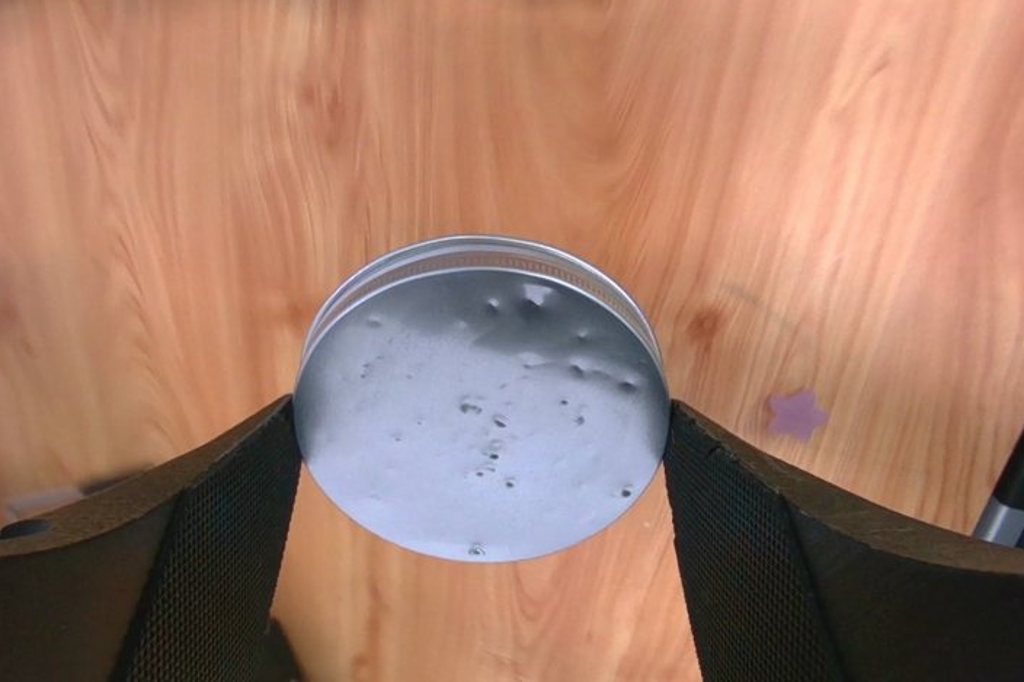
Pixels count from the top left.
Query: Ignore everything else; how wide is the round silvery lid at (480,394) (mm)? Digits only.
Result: 81
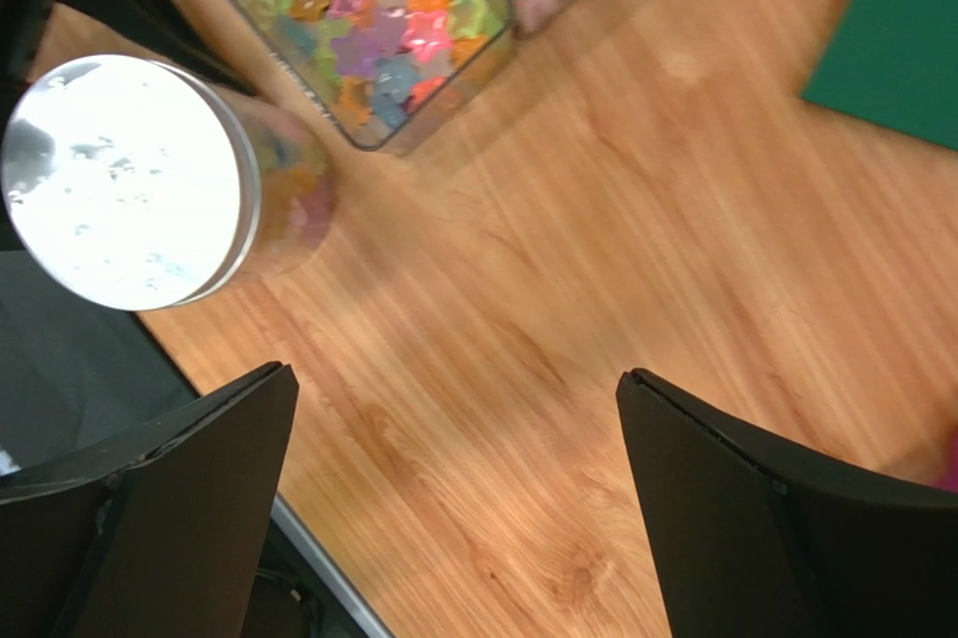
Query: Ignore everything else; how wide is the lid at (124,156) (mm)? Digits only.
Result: 87
